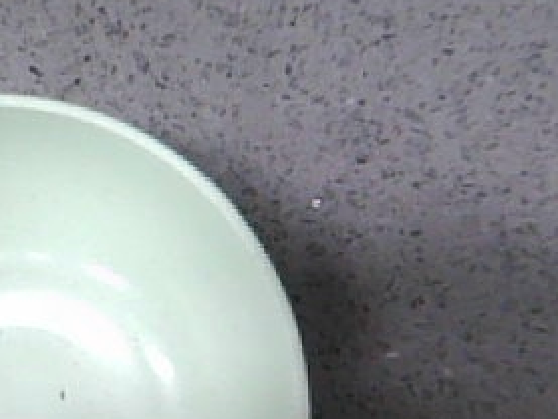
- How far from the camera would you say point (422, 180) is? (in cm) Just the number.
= 27.5
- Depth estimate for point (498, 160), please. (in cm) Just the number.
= 27.9
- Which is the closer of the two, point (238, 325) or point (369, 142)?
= point (238, 325)
